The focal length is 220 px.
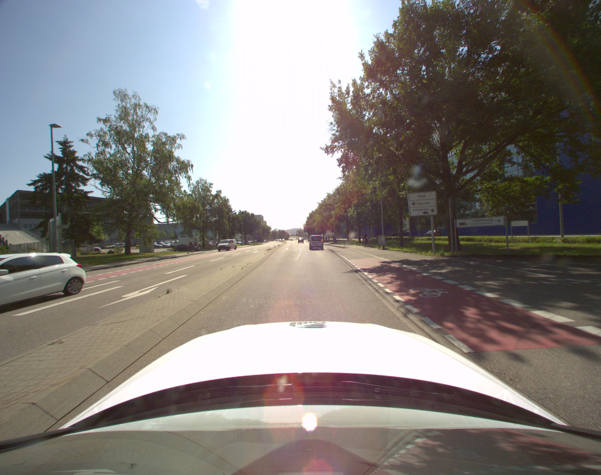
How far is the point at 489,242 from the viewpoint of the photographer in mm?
22547

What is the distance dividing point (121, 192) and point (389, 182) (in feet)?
102

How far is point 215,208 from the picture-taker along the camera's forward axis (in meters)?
49.4

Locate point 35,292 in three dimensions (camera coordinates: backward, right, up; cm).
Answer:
(-638, -763, -156)

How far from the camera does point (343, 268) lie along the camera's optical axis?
10.8 metres

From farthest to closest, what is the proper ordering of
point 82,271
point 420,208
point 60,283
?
point 420,208 → point 82,271 → point 60,283

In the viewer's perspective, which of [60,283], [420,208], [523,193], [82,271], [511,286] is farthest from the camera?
[523,193]

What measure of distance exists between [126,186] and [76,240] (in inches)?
350

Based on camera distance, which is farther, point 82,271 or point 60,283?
point 82,271

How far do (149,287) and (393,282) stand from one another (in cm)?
813

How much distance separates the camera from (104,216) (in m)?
27.0

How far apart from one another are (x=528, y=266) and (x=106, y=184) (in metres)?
37.5

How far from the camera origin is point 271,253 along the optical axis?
21.6m

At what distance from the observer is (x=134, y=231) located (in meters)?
32.4

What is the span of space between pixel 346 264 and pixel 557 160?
1427 centimetres

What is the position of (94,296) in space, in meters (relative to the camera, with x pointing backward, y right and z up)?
(-6.81, -6.37, -1.81)

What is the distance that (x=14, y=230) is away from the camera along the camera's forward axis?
72.5 metres

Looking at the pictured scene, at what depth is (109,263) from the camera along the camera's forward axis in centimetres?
2025

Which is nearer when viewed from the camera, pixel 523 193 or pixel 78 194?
pixel 523 193

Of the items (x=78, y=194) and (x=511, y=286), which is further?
(x=78, y=194)

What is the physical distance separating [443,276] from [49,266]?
12.2 metres

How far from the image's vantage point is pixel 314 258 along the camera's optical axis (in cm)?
1658

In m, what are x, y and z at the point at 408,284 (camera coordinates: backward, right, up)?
(-6.57, 3.03, -1.39)
